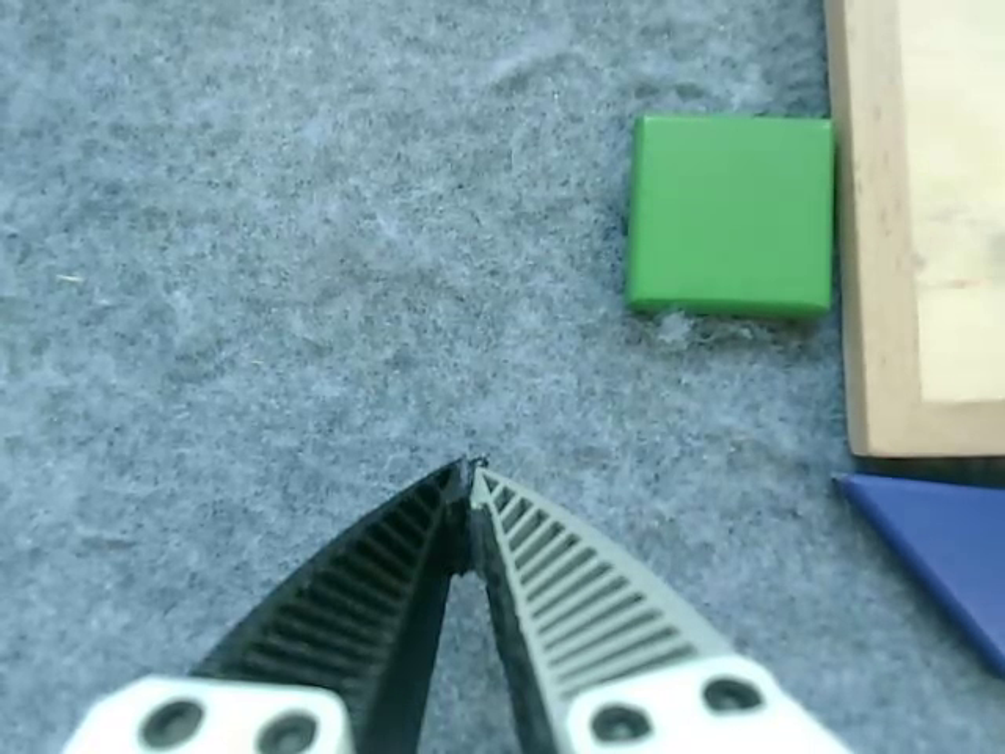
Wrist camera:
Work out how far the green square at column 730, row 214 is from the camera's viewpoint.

Somewhere near 124 mm.

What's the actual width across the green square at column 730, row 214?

The green square at column 730, row 214: about 35 mm.

